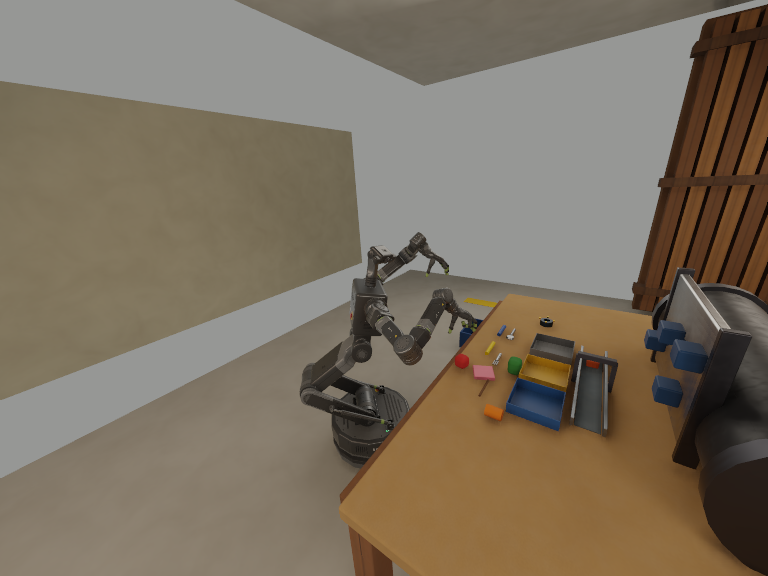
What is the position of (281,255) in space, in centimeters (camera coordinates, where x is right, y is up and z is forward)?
(-167.8, 53.2, 478.5)

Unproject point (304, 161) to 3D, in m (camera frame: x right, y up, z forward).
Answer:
(-1.322, 2.104, 4.863)

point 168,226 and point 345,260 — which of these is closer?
point 168,226

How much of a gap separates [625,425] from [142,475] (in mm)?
2616

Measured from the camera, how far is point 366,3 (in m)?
2.32

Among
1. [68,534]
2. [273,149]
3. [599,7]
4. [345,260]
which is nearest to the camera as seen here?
[68,534]

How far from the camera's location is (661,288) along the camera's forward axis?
3.36 meters

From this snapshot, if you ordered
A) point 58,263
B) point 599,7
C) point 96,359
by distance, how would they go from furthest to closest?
point 96,359, point 58,263, point 599,7

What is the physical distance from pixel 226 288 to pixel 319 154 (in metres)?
2.75

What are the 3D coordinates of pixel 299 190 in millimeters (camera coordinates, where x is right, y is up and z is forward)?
(-1408, 1625, 4872)

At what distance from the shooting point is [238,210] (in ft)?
13.46

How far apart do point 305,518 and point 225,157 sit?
409.4cm

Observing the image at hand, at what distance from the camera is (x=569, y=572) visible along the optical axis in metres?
0.67

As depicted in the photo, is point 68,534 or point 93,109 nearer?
point 68,534

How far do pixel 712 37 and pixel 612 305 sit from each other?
273.1 cm

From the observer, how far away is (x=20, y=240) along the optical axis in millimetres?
2584

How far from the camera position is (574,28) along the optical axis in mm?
2925

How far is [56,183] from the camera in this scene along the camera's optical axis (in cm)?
270.2

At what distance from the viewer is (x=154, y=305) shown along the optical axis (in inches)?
136.61

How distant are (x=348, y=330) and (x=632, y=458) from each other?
113.31 inches

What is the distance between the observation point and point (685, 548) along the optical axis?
699 millimetres

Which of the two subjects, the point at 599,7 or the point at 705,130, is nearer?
the point at 599,7

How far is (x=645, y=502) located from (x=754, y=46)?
400.0 cm
